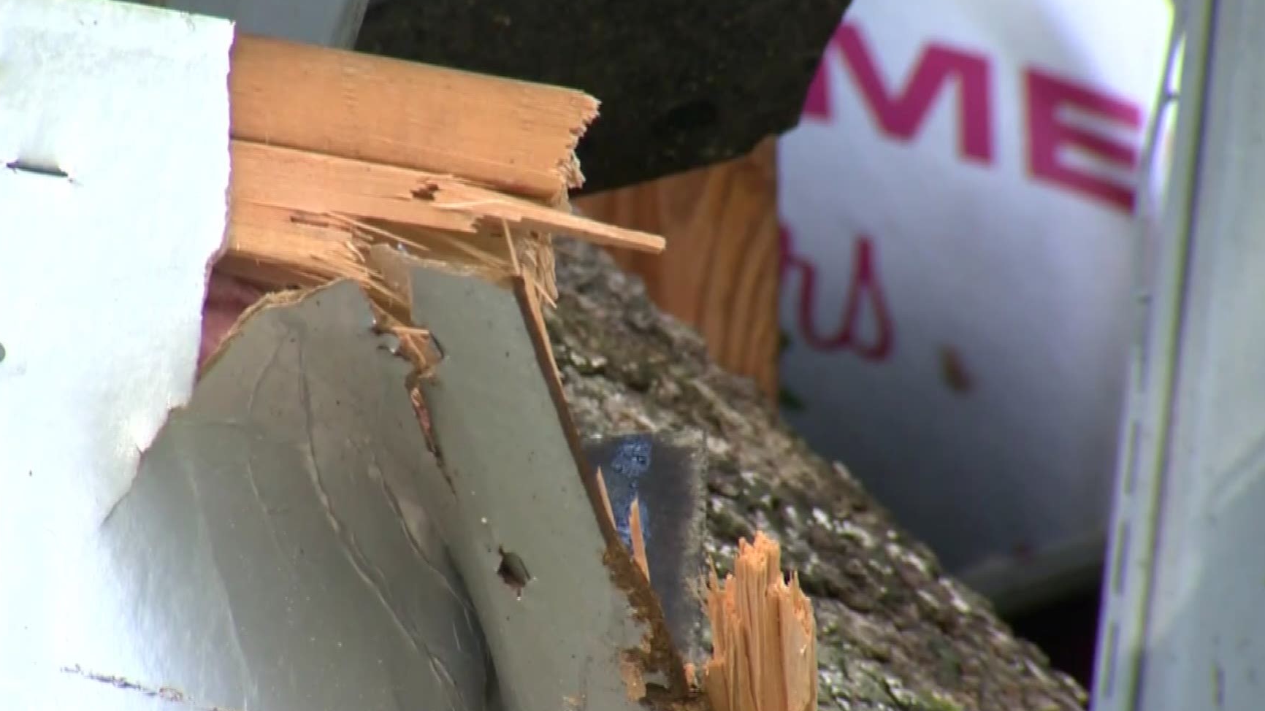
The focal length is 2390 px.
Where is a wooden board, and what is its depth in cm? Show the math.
Position in the image: (395, 167)
Edges: (236, 154), (660, 242)
Span in pixels = sqrt((660 - 236)**2 + (242 - 154)**2) = 433 px
Actual span ~ 15.0 cm
Depth = focal length * actual span / span in pixels = 2390 * 15.0 / 433 = 82.8 cm
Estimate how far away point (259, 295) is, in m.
0.830
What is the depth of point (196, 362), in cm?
81.9
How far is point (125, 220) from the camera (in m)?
0.818
